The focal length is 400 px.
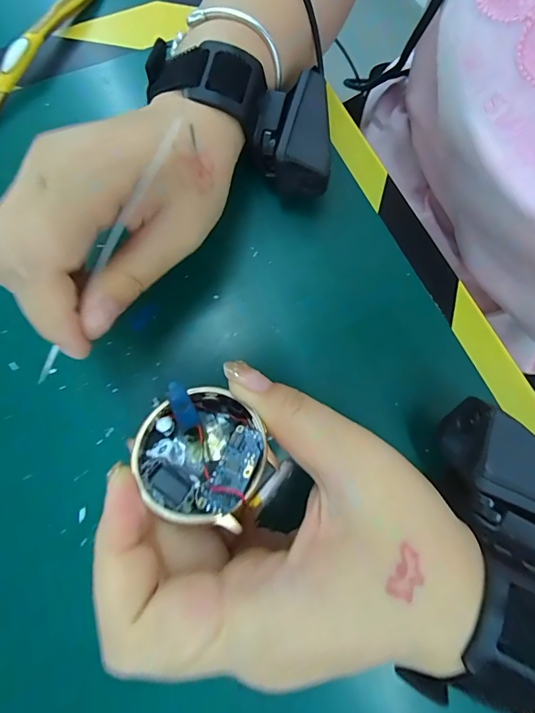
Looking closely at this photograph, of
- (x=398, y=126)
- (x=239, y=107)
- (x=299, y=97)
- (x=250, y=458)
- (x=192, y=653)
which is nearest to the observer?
(x=192, y=653)

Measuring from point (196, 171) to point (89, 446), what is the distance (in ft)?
0.455

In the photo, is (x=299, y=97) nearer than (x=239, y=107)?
No

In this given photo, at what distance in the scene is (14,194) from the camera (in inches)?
5.44

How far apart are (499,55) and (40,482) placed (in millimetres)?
271

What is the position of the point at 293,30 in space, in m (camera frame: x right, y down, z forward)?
(0.015, -0.194, 0.203)

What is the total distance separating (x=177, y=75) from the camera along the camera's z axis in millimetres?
172

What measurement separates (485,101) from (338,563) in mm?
184

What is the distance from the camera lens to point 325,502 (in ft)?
0.460

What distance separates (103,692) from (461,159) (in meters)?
0.288

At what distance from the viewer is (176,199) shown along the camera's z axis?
0.515 ft

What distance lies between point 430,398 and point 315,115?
0.161 meters

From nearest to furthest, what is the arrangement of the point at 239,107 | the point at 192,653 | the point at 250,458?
the point at 192,653 → the point at 250,458 → the point at 239,107

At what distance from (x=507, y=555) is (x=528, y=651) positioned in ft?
0.083

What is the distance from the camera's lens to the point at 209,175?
162 millimetres

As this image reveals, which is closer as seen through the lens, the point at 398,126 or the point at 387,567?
the point at 387,567

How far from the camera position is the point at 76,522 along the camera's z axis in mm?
203

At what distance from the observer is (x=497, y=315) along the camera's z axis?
0.314 m

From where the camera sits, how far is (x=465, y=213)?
22.2 cm

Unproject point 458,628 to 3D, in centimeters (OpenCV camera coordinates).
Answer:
(5.8, 7.7, 14.0)

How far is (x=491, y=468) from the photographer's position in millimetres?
152

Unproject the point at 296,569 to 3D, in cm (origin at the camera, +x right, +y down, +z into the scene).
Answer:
(0.9, 5.6, 12.9)

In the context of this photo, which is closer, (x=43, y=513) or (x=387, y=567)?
(x=387, y=567)
